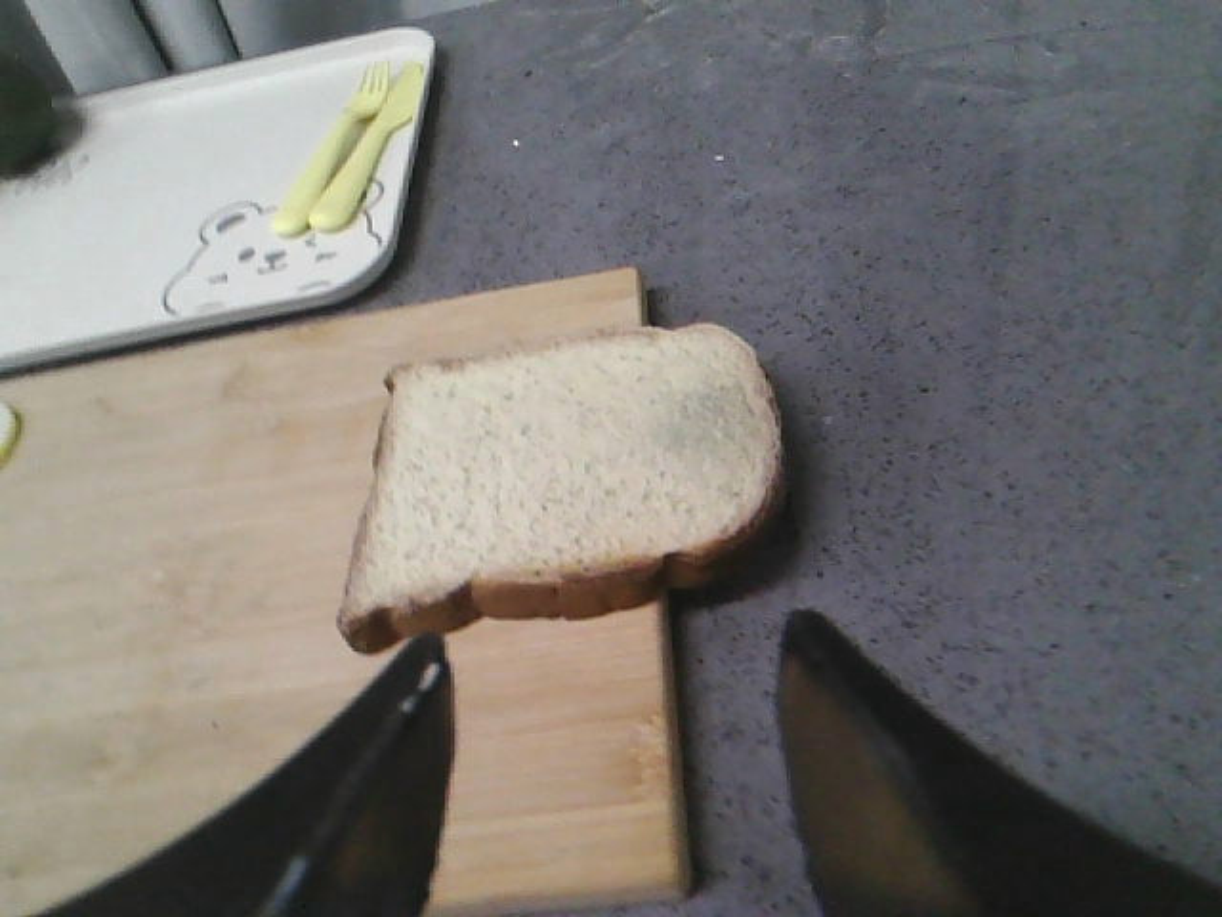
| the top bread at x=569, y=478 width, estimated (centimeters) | 13.6 |
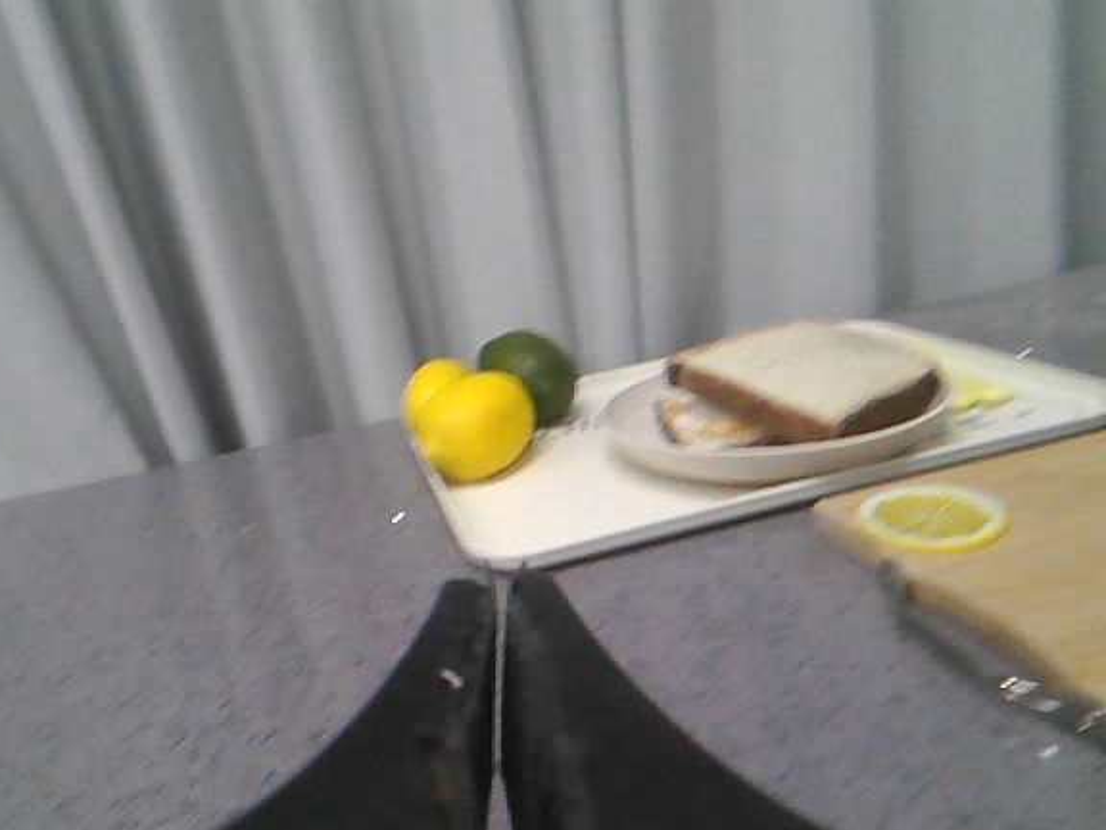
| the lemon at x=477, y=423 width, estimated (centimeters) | 7.5 |
